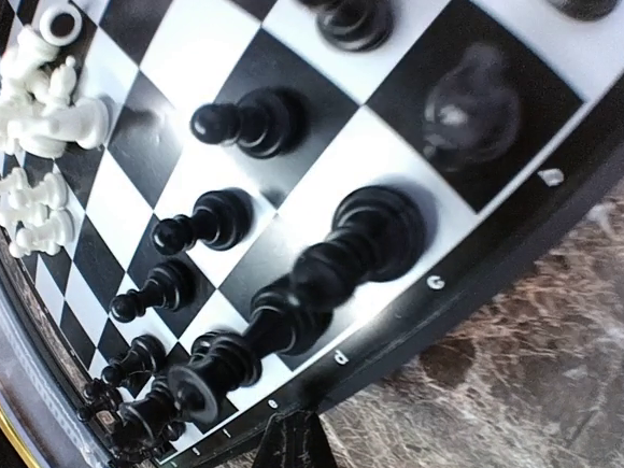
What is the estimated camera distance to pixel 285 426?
0.082m

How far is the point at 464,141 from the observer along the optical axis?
6.4 cm

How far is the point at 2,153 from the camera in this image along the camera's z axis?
16.3cm

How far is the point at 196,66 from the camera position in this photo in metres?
0.086

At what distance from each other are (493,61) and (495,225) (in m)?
0.031

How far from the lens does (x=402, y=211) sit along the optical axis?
0.220 ft

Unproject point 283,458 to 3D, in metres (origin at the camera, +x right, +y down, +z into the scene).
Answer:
(-0.006, 0.048, 0.069)

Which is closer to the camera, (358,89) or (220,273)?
(358,89)

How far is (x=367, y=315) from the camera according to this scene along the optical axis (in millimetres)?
82

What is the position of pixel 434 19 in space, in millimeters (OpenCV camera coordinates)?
(24, -41, 60)

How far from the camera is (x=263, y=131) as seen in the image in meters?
0.073

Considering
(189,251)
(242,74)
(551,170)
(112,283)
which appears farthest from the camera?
(112,283)

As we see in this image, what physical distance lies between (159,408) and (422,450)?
0.083 meters

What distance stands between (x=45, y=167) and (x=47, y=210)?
0.021 meters

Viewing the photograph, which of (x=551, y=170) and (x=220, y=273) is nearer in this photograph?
(x=551, y=170)

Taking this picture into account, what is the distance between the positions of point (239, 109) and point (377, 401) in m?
0.093

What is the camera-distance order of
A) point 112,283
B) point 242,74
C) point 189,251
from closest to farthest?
point 242,74 < point 189,251 < point 112,283

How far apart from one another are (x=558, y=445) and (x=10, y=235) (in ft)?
0.963

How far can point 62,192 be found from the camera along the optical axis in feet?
0.419

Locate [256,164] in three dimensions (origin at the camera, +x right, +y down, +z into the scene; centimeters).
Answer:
(-1.3, -1.7, 8.6)

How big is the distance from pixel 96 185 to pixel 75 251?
0.127ft

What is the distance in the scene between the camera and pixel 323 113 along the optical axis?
75 millimetres
